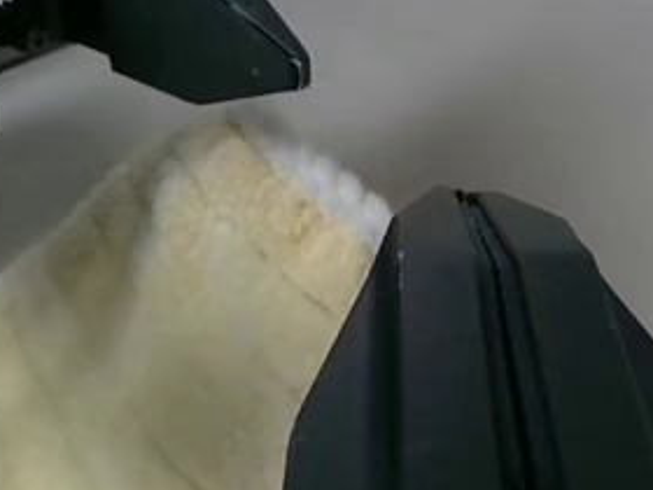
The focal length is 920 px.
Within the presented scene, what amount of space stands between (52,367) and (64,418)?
0.014 metres

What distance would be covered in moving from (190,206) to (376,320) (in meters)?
0.143

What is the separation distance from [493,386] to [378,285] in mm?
14

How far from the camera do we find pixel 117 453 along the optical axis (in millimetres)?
176

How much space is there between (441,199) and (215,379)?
0.104 metres

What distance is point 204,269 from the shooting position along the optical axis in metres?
0.201

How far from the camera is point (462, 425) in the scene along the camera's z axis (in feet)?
0.209

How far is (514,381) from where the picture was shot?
0.068 metres

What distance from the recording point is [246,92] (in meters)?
0.164

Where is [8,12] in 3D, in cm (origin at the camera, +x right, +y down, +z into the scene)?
(-6.7, -4.9, 19.0)

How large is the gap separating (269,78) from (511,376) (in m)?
0.101

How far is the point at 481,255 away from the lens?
0.255ft

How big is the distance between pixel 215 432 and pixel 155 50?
72 mm

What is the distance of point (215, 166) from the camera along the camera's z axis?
0.215 m

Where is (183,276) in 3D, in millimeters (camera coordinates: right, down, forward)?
(-31, 6, 202)

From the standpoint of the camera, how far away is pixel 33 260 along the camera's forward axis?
213mm

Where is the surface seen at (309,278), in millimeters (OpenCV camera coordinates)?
(-3, 7, 192)

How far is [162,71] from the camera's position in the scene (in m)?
0.176
